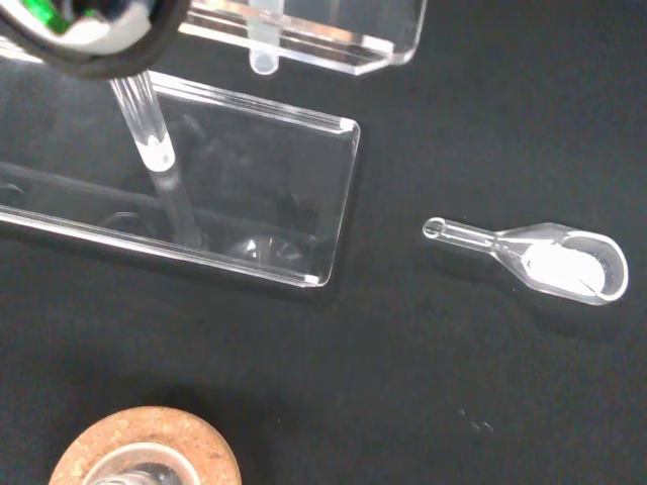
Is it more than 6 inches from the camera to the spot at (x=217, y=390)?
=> Yes
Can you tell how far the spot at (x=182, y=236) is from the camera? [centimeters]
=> 31.2 centimeters
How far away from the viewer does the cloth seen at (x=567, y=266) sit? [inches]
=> 12.8 inches
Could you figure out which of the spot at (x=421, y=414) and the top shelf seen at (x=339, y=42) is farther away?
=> The spot at (x=421, y=414)
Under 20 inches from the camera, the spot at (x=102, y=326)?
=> Yes
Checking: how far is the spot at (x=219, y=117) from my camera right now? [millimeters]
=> 334 millimeters
